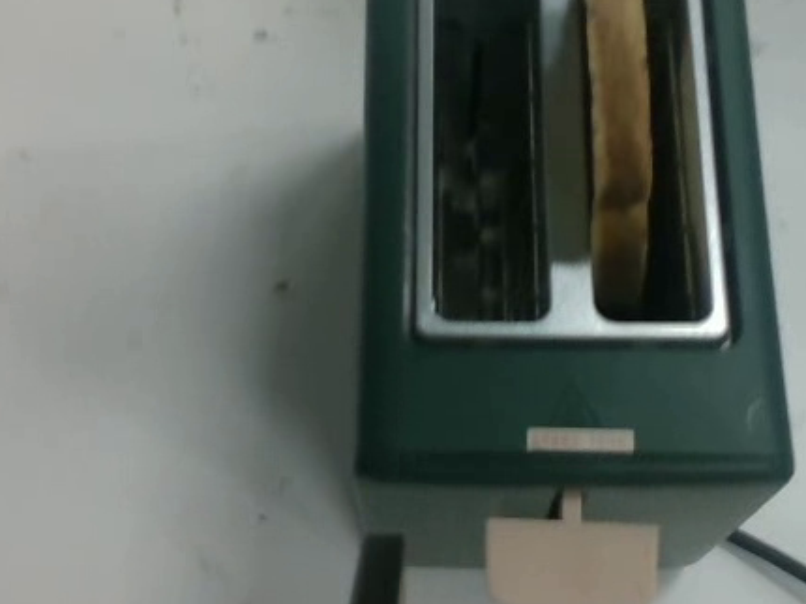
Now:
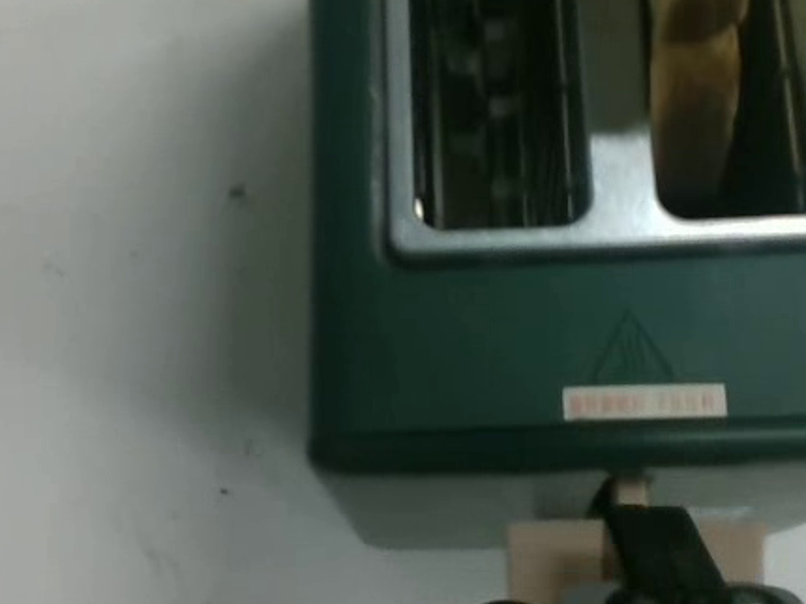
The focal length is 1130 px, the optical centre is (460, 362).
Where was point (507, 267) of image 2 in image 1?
[493, 348]
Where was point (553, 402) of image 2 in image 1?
[521, 437]
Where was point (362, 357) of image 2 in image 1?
[395, 403]
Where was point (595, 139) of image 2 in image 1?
[555, 265]
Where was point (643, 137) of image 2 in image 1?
[587, 267]
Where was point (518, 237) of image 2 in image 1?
[501, 328]
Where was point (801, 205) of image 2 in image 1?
[692, 315]
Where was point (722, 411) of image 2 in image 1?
[631, 448]
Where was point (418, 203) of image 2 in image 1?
[433, 301]
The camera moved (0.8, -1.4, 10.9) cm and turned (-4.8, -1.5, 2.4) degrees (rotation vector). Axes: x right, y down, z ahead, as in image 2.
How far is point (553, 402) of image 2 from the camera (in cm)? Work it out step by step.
Match in image 1: (521, 437)
Lens distortion: small
Corrected for the turn = (521, 437) rotated by (4.8, 1.5, -2.4) degrees = (552, 339)
Disparity in y = 339 - 402 = -63 px
Pixels from centre = 339 - 362 = -23 px
Depth = (focal length · move down - pixels from centre · move ahead) / disparity = (1130 · (-1.4) - (-23) · 10.9) / (-63) = (-1582 - (-250.7)) / (-63) = -1331.3 / (-63) = 21.1 cm
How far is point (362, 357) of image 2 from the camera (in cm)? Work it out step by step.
Match in image 1: (395, 403)
Lens distortion: small
Corrected for the turn = (395, 403) rotated by (4.8, 1.5, -2.4) degrees = (424, 310)
Disparity in x = 424 - 362 = 62 px
Pixels from centre = 424 - 460 = -36 px
Depth = (focal length · move right - pixels from centre · move ahead) / disparity = (1130 · 0.8 - (-36) · 10.9) / 62 = (904 - (-392.4)) / 62 = 1296.4 / 62 = 20.9 cm
